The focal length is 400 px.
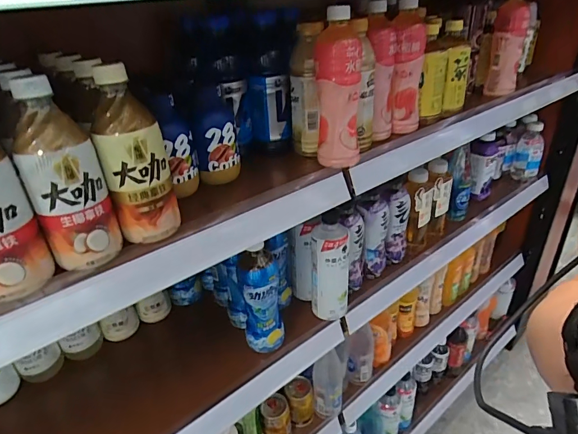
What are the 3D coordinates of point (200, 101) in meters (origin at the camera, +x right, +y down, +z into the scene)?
(-0.115, -0.149, 0.510)

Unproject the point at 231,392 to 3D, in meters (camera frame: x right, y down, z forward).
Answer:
(-0.089, 0.271, 0.614)

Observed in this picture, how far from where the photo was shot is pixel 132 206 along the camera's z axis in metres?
0.417

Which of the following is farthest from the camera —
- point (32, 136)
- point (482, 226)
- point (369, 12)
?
point (482, 226)

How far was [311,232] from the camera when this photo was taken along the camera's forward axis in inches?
27.38

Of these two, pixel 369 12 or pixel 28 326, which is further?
pixel 369 12

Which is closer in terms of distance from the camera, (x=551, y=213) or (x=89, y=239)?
(x=89, y=239)

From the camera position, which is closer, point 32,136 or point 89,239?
point 32,136

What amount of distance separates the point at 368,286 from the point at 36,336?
57.2cm

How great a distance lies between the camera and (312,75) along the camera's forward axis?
57.8 centimetres

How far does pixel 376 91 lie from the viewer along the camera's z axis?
623 mm

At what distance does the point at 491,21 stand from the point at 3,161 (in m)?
0.925

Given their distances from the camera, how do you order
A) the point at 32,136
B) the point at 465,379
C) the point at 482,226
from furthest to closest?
the point at 465,379 → the point at 482,226 → the point at 32,136

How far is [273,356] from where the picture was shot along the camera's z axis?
2.191 ft

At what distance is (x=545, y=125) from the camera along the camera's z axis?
3.551 ft

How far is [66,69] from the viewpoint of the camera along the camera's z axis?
1.526 feet

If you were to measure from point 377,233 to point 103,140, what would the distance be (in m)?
0.523

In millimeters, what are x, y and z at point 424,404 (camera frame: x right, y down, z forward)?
(412, 569, 1202)

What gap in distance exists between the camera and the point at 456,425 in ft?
4.273

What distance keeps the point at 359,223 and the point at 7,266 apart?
0.523 m

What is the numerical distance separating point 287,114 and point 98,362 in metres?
0.548

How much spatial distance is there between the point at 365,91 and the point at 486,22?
17.72 inches

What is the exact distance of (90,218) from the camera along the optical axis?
0.386 meters
